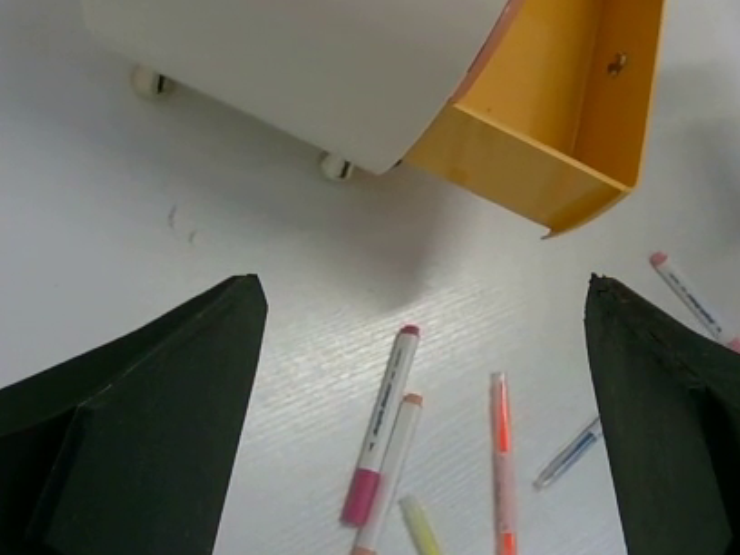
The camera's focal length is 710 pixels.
How far does the yellow-orange drawer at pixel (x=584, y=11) sit to either side of the jaws? Measure in centimeters. Roughly is fine. Answer: right 10 cm
Is the yellow-orange drawer beyond where the jaws end up after a 50 cm advance along their pointing direction? Answer yes or no. Answer: no
